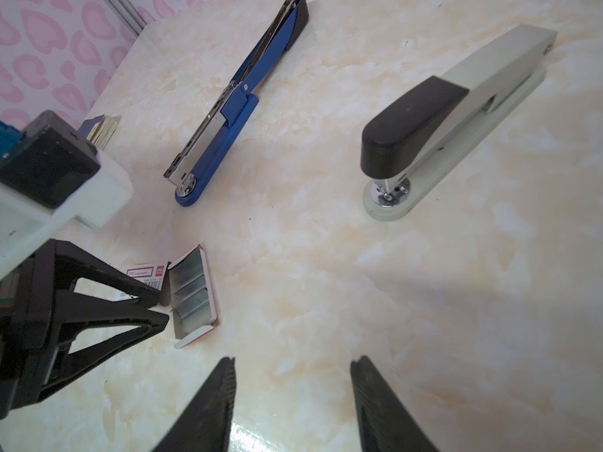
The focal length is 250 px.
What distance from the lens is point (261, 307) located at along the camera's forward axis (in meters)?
0.206

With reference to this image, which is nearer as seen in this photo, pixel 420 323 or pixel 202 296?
pixel 420 323

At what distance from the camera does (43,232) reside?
112mm

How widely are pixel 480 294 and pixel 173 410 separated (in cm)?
23.7

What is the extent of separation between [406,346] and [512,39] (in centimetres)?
19.5

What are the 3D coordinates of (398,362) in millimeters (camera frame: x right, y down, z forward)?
(59, 78, 157)

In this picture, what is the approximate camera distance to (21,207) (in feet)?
0.340

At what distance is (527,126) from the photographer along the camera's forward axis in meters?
0.182

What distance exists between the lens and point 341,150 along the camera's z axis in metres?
0.236

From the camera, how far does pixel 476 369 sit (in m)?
0.143

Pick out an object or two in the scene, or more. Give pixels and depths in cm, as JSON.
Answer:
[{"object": "opened blue stapler", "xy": [241, 114], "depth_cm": 30.2}]

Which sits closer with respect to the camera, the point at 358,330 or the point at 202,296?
the point at 358,330

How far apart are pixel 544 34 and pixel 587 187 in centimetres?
9.4

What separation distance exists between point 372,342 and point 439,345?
38 millimetres

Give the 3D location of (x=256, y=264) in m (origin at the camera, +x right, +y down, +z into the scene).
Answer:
(-0.040, 0.032, 0.223)

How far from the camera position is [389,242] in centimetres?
18.7

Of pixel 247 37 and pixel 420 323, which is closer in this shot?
pixel 420 323

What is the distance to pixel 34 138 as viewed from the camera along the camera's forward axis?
3.85 inches
